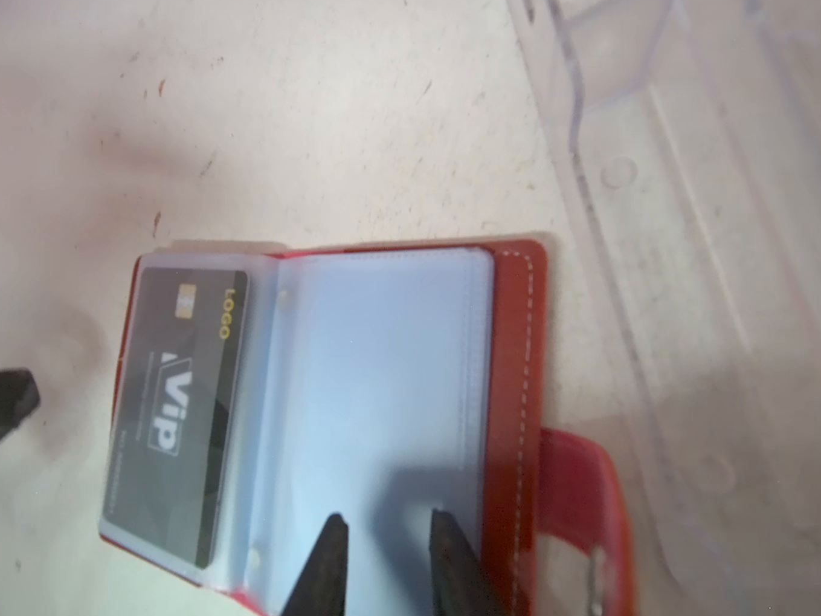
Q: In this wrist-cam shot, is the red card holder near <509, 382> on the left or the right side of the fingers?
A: right
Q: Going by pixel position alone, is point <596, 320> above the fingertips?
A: yes
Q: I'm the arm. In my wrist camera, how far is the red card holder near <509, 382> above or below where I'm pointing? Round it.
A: up 3 cm
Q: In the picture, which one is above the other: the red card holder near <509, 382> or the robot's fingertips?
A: the red card holder near <509, 382>
